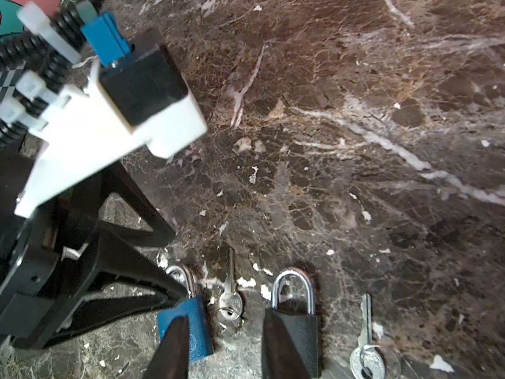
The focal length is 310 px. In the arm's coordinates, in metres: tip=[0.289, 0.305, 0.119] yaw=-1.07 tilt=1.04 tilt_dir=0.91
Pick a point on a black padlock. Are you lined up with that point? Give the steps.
Black padlock: at (303, 325)
Spot straight below the gripper: (317, 322)
Gap right in the image ~ -0.006 m
Gap up in the image ~ -0.001 m
Image right, in the arm's axes = (cos(yaw), sin(yaw)) = (cos(-1.07), sin(-1.07)) = (0.480, -0.877)
Image up, in the arm's axes = (-sin(yaw), cos(yaw)) = (0.877, 0.480)
Move = gap right * image right + gap up * image up = -0.006 * (0.480, -0.877) + (-0.001) * (0.877, 0.480) = (-0.004, 0.005) m
Target = tip + move = (0.289, 0.305) + (-0.004, 0.005) = (0.285, 0.310) m
Length of the move = sqrt((-0.004)**2 + 0.005**2) = 0.006 m
Lined up (within 0.02 m)? 0.006 < 0.02, so yes
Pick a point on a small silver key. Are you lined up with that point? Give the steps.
Small silver key: at (230, 298)
Spot straight below the gripper: (317, 322)
Gap right in the image ~ -0.059 m
Gap up in the image ~ 0.013 m
Image right, in the arm's axes = (cos(yaw), sin(yaw)) = (cos(-1.07), sin(-1.07)) = (0.480, -0.877)
Image up, in the arm's axes = (-sin(yaw), cos(yaw)) = (0.877, 0.480)
Move = gap right * image right + gap up * image up = -0.059 * (0.480, -0.877) + 0.013 * (0.877, 0.480) = (-0.017, 0.058) m
Target = tip + move = (0.289, 0.305) + (-0.017, 0.058) = (0.272, 0.363) m
Length of the move = sqrt((-0.017)**2 + 0.058**2) = 0.060 m
Lined up (within 0.02 m)? 0.060 >= 0.02, so no
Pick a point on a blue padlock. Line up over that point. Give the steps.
Blue padlock: at (203, 350)
Spot straight below the gripper: (317, 322)
Gap right in the image ~ -0.077 m
Gap up in the image ~ -0.015 m
Image right, in the arm's axes = (cos(yaw), sin(yaw)) = (cos(-1.07), sin(-1.07)) = (0.480, -0.877)
Image up, in the arm's axes = (-sin(yaw), cos(yaw)) = (0.877, 0.480)
Move = gap right * image right + gap up * image up = -0.077 * (0.480, -0.877) + (-0.015) * (0.877, 0.480) = (-0.050, 0.060) m
Target = tip + move = (0.289, 0.305) + (-0.050, 0.060) = (0.239, 0.365) m
Length of the move = sqrt((-0.050)**2 + 0.060**2) = 0.078 m
Lined up already (within 0.02 m)? 0.078 >= 0.02, so no
